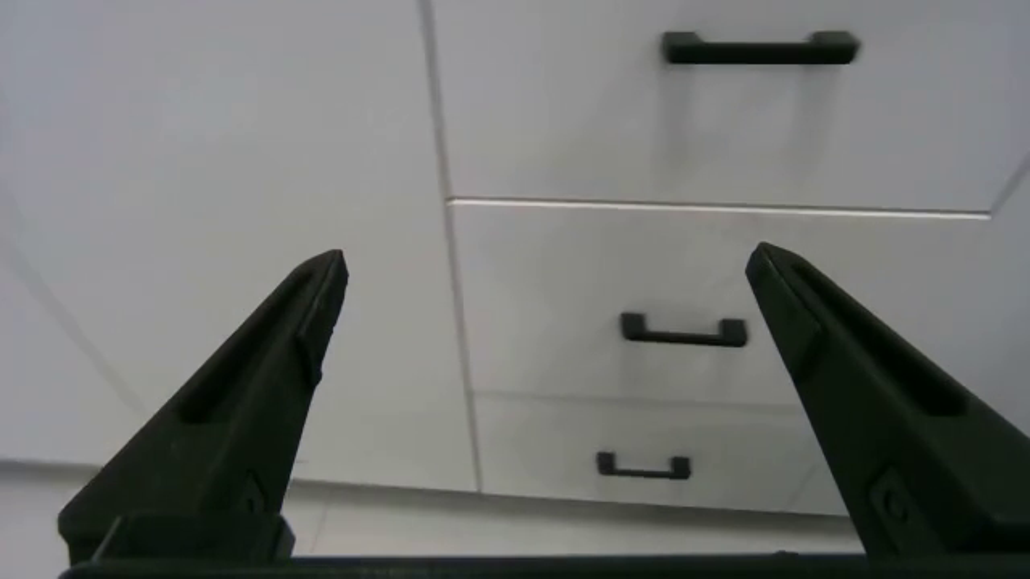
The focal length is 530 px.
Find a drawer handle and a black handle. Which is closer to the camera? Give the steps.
Drawer handle: at (731, 338), depth ≈ 43.4 cm
Black handle: at (831, 47), depth ≈ 28.9 cm
Depths: 28.9 < 43.4
Closer: black handle
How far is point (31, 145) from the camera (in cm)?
38.1
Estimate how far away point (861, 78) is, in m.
0.315
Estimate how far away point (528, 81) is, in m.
0.327
